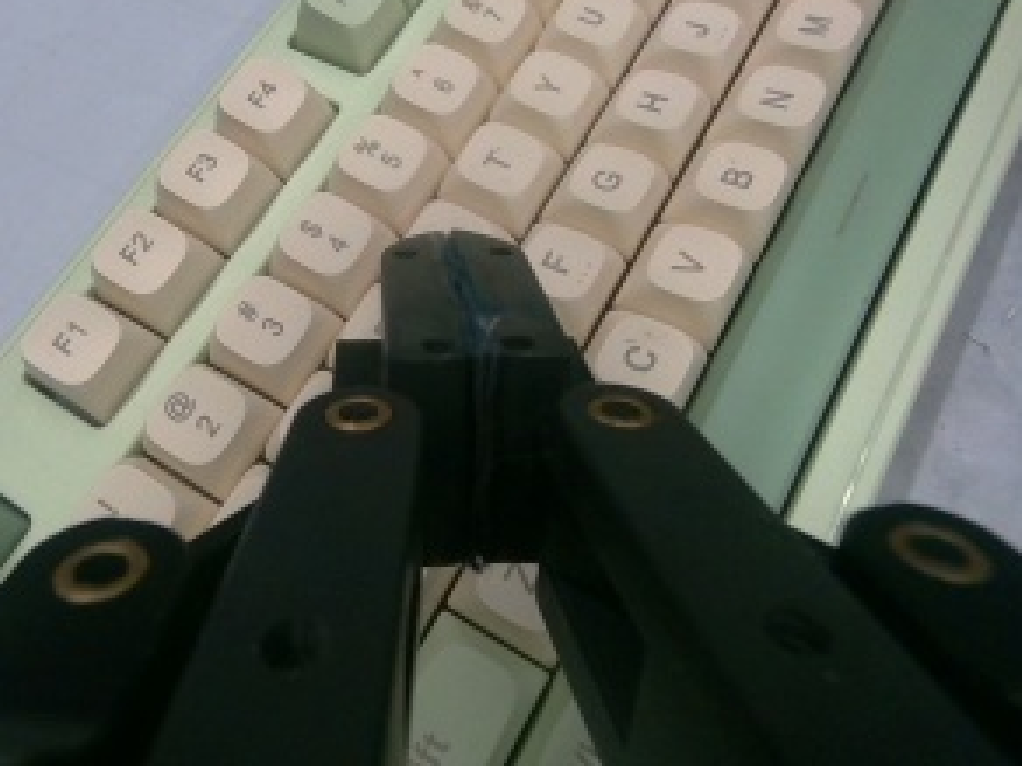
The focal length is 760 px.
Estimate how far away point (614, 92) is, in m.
0.146
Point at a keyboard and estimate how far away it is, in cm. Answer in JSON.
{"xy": [701, 106], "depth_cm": 13.8}
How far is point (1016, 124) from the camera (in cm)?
13.5
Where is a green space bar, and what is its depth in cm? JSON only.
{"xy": [775, 372], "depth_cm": 11.6}
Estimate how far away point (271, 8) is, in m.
0.210
